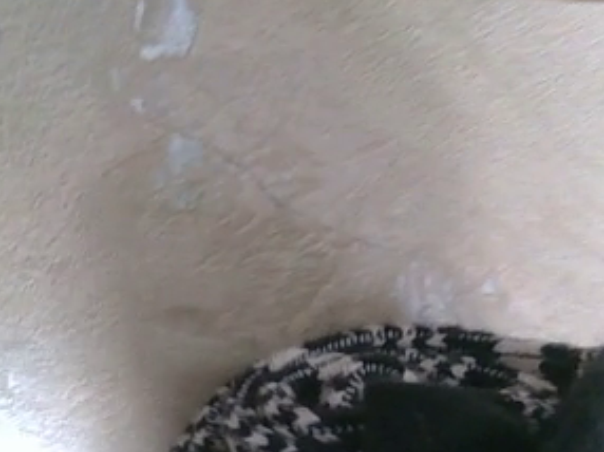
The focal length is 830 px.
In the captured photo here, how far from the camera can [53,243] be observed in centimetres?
11.2

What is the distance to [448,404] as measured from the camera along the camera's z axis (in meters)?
0.095

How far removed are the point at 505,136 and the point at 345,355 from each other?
0.177 feet

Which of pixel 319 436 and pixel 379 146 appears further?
pixel 379 146

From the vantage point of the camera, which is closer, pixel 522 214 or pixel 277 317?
pixel 277 317

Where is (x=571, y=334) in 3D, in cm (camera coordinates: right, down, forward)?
(5.8, 2.4, 17.9)

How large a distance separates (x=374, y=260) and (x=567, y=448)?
0.212 ft

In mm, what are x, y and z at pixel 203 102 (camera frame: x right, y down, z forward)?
(-14, -17, 120)

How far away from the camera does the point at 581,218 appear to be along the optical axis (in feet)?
0.559

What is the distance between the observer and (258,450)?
0.111 m

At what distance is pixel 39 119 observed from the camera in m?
0.107

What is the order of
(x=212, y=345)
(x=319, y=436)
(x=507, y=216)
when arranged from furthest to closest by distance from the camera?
(x=507, y=216) > (x=212, y=345) > (x=319, y=436)

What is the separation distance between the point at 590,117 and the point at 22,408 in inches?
4.62

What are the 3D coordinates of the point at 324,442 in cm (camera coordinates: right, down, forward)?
(0.3, 2.9, 10.7)

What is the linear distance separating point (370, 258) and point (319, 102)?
2.9 centimetres

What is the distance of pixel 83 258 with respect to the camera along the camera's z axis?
0.115 metres

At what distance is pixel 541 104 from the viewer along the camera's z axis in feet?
0.513

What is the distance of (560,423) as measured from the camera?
0.086 m

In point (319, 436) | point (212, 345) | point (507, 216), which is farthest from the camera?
point (507, 216)

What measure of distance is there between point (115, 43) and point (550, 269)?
0.330 feet

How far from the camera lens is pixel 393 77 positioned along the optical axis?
0.137m

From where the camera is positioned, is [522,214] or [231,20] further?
[522,214]
